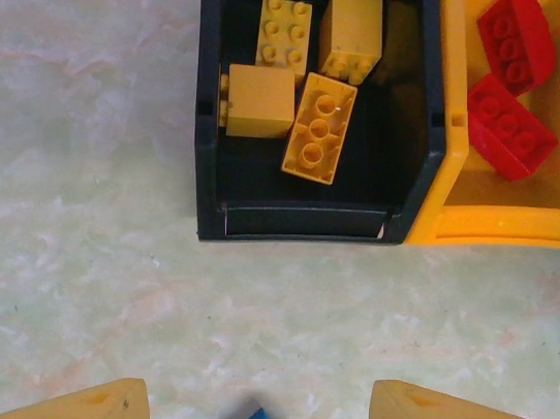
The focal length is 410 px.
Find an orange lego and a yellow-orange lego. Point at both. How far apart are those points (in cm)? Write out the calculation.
Orange lego: at (282, 46), depth ~ 25.0 cm
Yellow-orange lego: at (317, 136), depth ~ 25.3 cm
Difference in the image plane ~ 5.9 cm
Depth difference = 25.3 - 25.0 = 0.3 cm
Total distance = sqrt(difference in the image plane**2 + depth difference**2) = sqrt(5.9**2 + 0.3**2) = 5.9 cm
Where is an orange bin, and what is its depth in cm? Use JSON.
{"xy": [462, 198], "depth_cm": 27.4}
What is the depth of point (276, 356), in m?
0.26
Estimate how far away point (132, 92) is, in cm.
26.1
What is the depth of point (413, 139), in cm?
21.0
